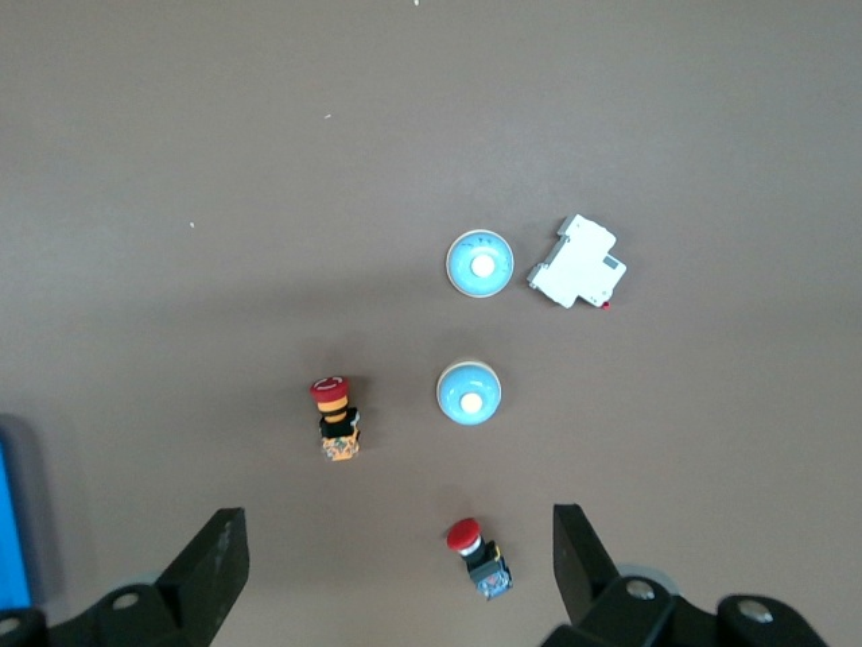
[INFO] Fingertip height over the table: 35.6 centimeters
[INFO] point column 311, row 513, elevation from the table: 0.0 centimeters
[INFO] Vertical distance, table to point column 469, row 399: 3.8 centimeters
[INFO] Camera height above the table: 50.7 centimeters
